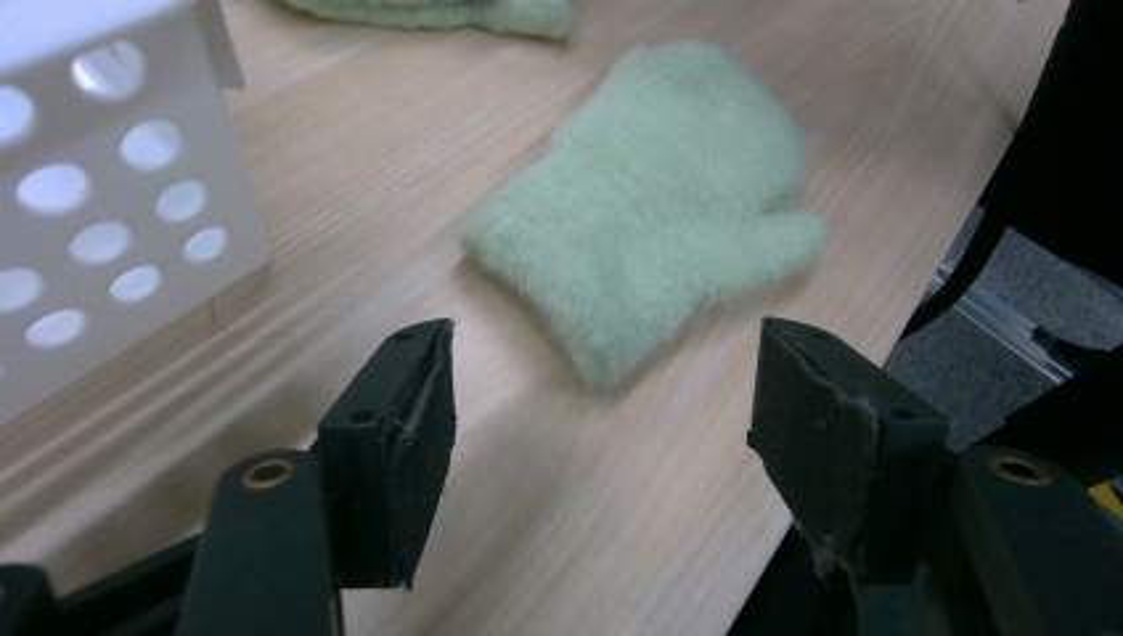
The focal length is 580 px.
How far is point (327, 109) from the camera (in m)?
0.17
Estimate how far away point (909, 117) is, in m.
0.24
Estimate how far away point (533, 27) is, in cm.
20.1
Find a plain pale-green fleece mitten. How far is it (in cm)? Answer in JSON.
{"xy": [644, 226], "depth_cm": 15.1}
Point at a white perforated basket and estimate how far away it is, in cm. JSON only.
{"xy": [131, 223], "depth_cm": 10.2}
